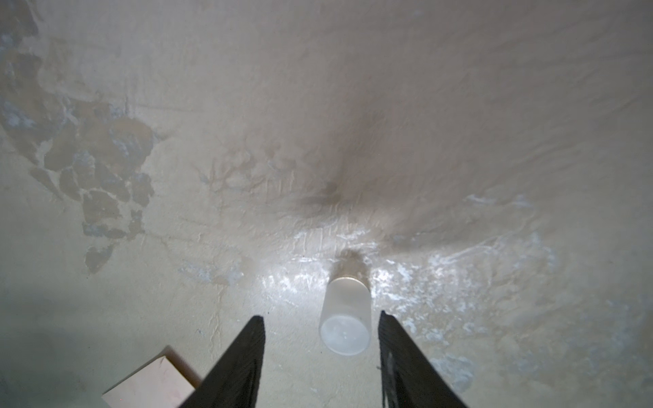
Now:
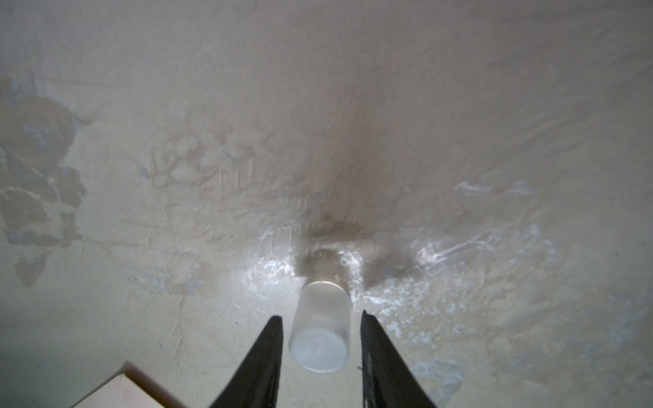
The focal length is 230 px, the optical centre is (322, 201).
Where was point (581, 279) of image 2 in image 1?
[580, 285]
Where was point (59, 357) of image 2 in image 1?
[109, 338]
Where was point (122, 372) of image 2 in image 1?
[163, 355]
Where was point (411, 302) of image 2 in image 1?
[425, 300]
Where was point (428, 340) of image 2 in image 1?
[440, 336]
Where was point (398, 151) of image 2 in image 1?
[416, 167]
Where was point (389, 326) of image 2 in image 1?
[405, 322]
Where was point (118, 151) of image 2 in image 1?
[185, 161]
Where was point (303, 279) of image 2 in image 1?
[330, 275]
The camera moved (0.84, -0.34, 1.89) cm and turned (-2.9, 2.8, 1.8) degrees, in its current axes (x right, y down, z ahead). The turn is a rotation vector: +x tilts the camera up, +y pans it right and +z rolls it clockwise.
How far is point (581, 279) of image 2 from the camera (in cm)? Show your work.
Match in image 1: (580, 285)
Lens distortion: small
Corrected for the turn = (580, 285) rotated by (2.9, -2.8, -1.8) degrees = (554, 261)
Shift in x = 554 - 581 = -27 px
Pixels from centre = 554 - 322 = 232 px
Depth = (focal length * move right - pixels from centre * move ahead) / shift = (230 * 0.84 - 232 * 1.89) / (-27) = (193.2 - 438.48) / (-27) = -245.28 / (-27) = 9.1 cm
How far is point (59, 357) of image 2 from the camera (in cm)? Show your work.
Match in image 1: (109, 338)
Lens distortion: small, but non-square pixels can throw off triangulation
Depth ~ 15.8 cm
